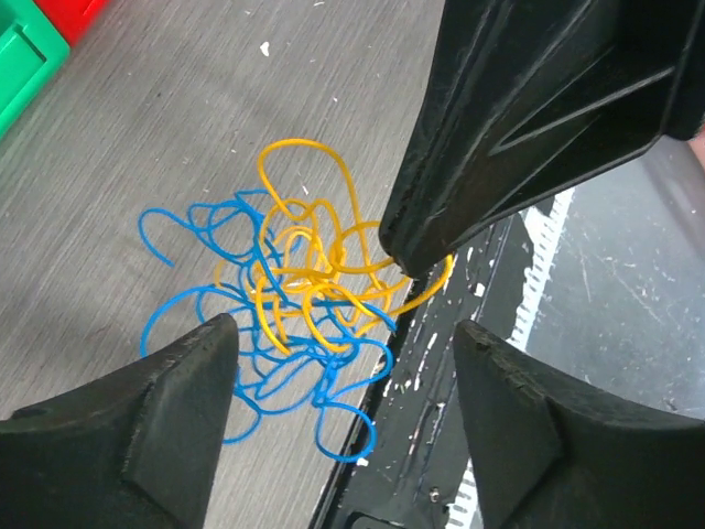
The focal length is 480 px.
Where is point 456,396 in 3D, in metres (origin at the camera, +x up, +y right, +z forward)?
(-0.112, 0.088, 0.403)

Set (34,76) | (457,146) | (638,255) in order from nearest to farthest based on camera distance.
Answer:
1. (457,146)
2. (34,76)
3. (638,255)

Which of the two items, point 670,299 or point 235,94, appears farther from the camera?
point 670,299

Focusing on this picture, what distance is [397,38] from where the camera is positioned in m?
0.41

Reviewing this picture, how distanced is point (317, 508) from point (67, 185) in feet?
0.89

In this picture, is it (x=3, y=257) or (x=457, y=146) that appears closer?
(x=457, y=146)

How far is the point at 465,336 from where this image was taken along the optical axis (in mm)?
135

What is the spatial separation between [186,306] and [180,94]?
5.54 inches

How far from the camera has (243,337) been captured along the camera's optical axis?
321 mm

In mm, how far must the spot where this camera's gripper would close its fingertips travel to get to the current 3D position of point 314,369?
205

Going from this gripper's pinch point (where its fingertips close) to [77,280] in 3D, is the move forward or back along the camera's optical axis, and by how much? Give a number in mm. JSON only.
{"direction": "forward", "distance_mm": 127}

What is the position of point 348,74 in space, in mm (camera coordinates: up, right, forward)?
(151, -3, 380)

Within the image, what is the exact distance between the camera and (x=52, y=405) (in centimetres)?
7.9

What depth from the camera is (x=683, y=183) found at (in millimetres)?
609

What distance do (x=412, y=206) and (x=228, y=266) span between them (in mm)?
227

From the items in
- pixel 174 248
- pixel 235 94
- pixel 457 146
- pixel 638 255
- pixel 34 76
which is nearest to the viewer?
pixel 457 146

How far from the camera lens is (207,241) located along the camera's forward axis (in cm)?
31.5

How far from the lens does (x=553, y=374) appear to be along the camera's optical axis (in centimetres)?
9.6

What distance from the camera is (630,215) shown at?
547 mm

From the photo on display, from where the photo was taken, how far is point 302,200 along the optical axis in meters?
0.35

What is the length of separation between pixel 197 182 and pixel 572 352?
0.39 m

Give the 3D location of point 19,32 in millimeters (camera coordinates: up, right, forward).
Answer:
(115, -165, 234)

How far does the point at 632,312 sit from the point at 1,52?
593mm

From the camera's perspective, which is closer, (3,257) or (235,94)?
(3,257)

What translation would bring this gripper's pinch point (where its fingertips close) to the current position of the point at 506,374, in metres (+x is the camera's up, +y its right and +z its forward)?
(-0.004, 0.035, -0.051)

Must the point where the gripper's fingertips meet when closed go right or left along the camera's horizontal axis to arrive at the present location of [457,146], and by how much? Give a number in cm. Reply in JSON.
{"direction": "right", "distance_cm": 2.7}

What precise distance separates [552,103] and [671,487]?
0.09m
